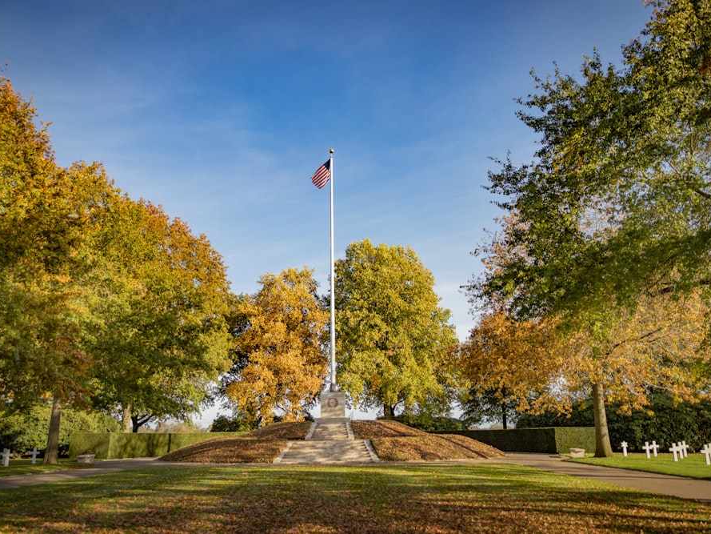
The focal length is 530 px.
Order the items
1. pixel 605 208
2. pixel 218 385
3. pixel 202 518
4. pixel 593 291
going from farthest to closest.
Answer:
1. pixel 218 385
2. pixel 605 208
3. pixel 593 291
4. pixel 202 518

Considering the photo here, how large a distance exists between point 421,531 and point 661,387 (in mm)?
18928

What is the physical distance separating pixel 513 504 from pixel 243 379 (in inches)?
1079

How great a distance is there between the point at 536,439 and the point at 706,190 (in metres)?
23.1

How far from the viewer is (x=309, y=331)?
39705 mm

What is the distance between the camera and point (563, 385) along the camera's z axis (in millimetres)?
23958

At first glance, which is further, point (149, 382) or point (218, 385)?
point (218, 385)

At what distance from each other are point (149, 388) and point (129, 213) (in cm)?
946

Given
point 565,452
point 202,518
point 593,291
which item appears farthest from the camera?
point 565,452

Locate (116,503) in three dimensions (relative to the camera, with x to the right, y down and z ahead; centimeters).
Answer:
(-524, 519, 1160)

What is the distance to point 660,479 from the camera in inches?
603

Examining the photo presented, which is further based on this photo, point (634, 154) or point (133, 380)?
point (133, 380)

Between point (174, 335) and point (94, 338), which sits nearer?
point (94, 338)

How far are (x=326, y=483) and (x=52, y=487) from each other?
24.7 ft

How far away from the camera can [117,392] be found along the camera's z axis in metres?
24.7

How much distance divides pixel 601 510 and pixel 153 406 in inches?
823

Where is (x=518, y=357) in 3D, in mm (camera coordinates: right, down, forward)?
(7297, 4046, 23778)

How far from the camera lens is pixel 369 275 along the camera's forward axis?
130ft

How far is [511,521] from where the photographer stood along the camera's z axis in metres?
9.39

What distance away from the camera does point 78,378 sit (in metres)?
18.3

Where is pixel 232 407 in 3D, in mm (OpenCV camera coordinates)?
(-9299, 10628, 40026)

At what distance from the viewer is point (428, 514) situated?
32.9 feet

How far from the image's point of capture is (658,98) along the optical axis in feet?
39.9
